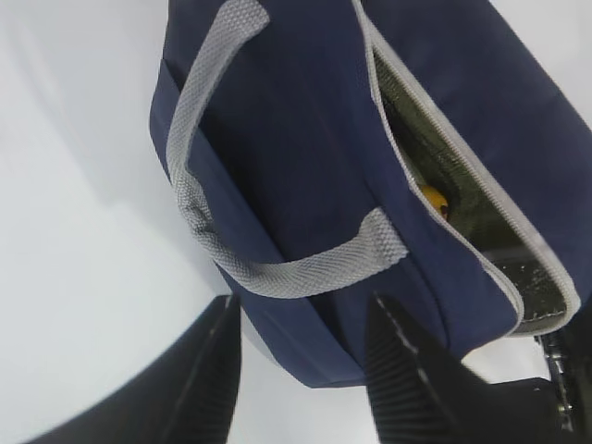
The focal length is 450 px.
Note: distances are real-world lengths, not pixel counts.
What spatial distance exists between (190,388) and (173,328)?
10.89 inches

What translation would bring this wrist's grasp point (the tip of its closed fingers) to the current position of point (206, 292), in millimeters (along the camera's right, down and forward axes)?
(-70, 33, 224)

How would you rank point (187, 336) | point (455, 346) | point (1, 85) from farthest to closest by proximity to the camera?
point (1, 85), point (455, 346), point (187, 336)

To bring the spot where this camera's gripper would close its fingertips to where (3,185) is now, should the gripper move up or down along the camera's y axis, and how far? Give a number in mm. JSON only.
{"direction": "up", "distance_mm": 47}

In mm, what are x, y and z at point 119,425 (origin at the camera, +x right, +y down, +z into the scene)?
(-25, 30, 64)

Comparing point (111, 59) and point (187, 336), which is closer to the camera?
point (187, 336)

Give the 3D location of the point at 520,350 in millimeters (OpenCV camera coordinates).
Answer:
(199, 127, 409)

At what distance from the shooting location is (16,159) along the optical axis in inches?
12.84

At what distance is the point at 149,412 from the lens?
68 millimetres

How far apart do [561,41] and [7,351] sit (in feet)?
1.961

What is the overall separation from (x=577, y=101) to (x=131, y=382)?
0.551 metres

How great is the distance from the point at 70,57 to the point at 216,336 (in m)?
0.324

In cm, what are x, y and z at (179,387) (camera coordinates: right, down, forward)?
(-1.9, 3.0, 7.5)

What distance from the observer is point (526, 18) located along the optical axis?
19.85 inches

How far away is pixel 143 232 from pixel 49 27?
0.549ft

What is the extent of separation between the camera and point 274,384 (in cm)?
34.5

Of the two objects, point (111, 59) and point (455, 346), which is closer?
point (455, 346)

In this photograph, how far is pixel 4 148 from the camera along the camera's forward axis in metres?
0.326

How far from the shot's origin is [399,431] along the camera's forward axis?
89mm

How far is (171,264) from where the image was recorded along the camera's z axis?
0.344m

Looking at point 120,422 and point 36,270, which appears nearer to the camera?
point 120,422

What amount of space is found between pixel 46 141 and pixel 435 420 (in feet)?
1.109

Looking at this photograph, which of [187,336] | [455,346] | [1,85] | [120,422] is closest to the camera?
[120,422]

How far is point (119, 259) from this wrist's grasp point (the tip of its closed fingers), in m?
0.255

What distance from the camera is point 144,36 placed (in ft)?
1.183

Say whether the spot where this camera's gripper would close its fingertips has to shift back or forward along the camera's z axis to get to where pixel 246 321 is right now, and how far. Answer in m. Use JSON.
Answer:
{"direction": "forward", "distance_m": 0.226}

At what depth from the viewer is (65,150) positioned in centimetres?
33.2
